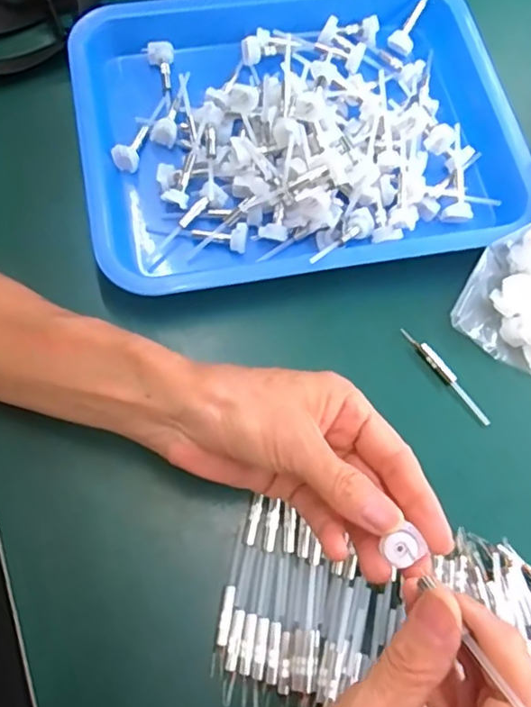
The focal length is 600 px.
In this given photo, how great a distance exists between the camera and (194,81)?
450mm

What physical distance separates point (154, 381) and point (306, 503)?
0.093 metres

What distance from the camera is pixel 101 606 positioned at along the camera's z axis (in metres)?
0.309

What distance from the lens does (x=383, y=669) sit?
0.720ft

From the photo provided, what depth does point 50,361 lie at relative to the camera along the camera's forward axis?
28.9cm

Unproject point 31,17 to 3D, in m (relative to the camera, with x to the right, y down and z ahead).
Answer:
(-0.170, -0.244, 0.426)

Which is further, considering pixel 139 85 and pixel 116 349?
pixel 139 85

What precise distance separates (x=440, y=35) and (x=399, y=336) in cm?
23.7

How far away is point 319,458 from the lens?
0.262m

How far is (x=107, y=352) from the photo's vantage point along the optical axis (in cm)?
28.4

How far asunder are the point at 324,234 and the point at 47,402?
0.655 feet

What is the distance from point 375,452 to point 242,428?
6.6 centimetres

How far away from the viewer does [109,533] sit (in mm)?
322

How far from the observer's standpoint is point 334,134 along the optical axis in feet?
1.294

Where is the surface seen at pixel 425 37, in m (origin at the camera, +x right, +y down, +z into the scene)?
(0.118, -0.234, 0.451)

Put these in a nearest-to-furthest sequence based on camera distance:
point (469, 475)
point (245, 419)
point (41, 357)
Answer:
point (245, 419) < point (41, 357) < point (469, 475)

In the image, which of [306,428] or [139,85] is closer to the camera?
[306,428]

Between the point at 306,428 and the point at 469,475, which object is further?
the point at 469,475

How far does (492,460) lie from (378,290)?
0.397 ft

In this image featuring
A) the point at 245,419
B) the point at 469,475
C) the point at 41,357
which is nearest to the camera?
the point at 245,419

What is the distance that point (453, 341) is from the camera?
37.7 centimetres

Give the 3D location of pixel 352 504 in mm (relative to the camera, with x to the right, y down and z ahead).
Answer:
(37, 65, 265)

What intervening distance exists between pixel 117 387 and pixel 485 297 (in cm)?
23.2
